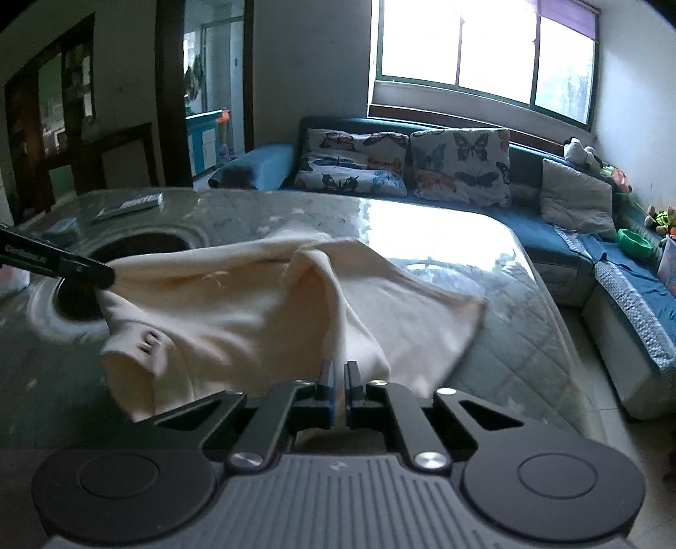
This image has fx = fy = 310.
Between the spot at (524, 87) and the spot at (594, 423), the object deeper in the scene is the spot at (524, 87).
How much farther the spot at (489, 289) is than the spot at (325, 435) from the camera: 19 cm.
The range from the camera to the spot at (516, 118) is 199 cm.
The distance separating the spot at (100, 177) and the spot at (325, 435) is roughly 318 cm.
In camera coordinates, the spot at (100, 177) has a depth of 215 cm.
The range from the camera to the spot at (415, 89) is 206 cm.
